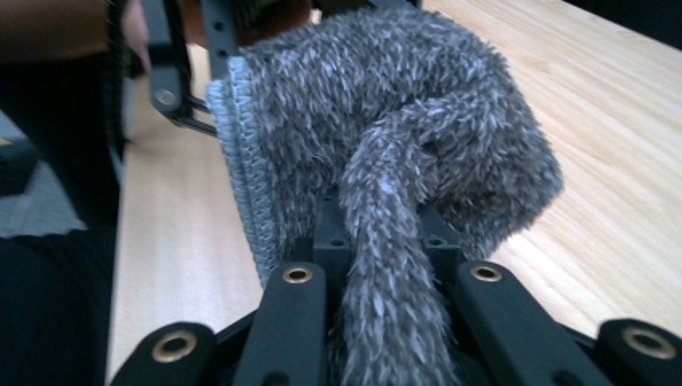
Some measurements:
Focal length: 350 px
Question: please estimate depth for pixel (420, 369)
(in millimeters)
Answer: About 59 mm

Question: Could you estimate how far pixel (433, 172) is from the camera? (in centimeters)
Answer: About 9.3 cm

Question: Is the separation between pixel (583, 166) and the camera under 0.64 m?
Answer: Yes

